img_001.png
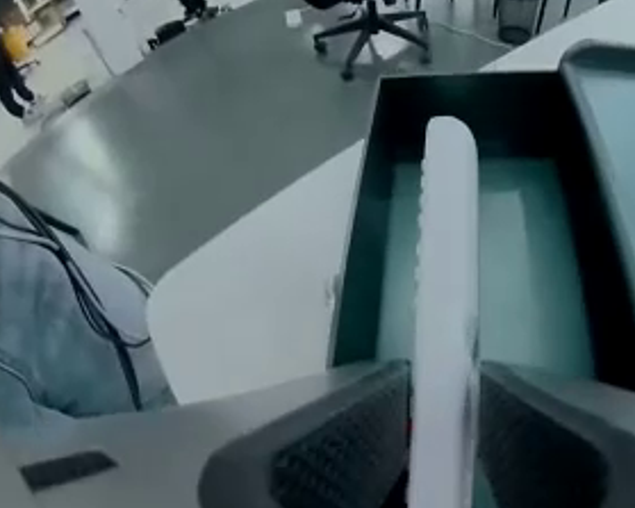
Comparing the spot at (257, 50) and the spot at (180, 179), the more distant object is the spot at (257, 50).
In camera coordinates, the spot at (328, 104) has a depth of 145 centimeters.
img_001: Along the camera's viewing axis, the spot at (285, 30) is 192 centimeters out.
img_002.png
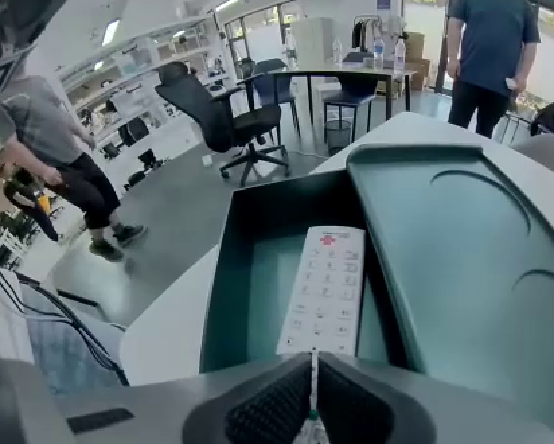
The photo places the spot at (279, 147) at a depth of 190 centimeters.
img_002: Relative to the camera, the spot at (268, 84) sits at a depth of 185 centimeters.
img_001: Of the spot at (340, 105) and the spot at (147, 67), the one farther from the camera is the spot at (147, 67).
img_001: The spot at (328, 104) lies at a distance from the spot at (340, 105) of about 6 centimeters.
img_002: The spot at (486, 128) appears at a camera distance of 100 centimeters.
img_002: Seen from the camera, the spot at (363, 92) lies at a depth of 168 centimeters.
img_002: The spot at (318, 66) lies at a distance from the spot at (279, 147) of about 78 centimeters.
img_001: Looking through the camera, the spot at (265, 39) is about 192 centimeters away.
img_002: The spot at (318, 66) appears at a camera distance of 151 centimeters.
